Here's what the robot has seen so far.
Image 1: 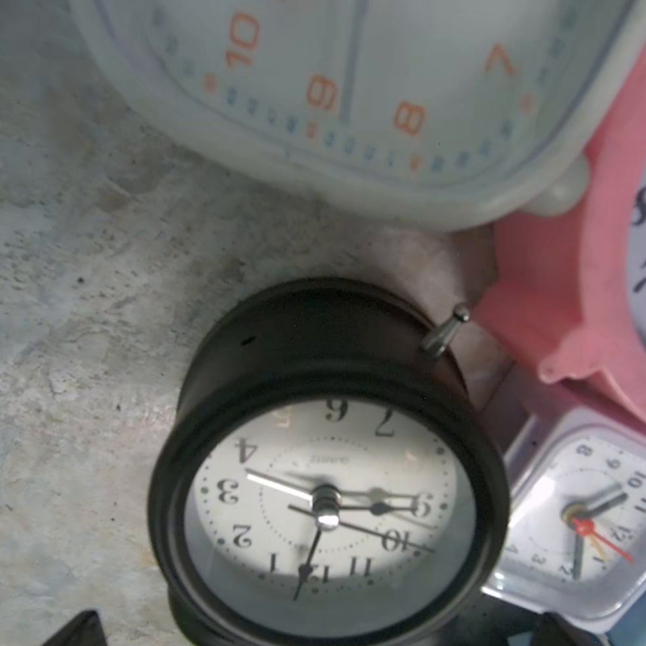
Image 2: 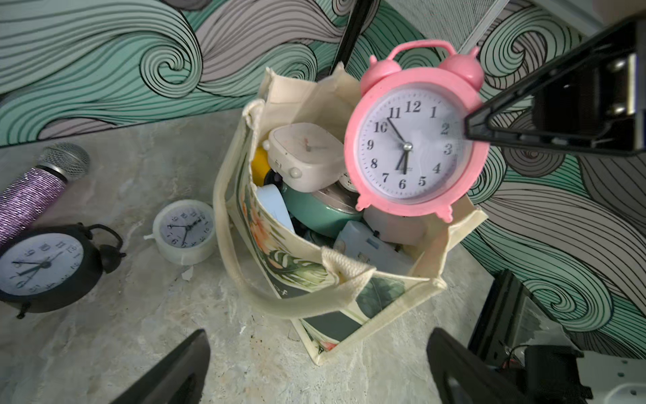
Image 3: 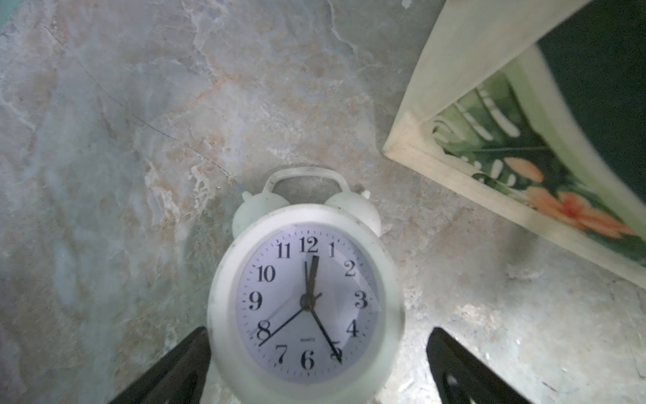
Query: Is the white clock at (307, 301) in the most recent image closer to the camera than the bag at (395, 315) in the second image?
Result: yes
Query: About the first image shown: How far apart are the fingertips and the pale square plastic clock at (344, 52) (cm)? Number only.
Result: 11
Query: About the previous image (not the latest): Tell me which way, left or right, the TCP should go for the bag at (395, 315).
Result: right
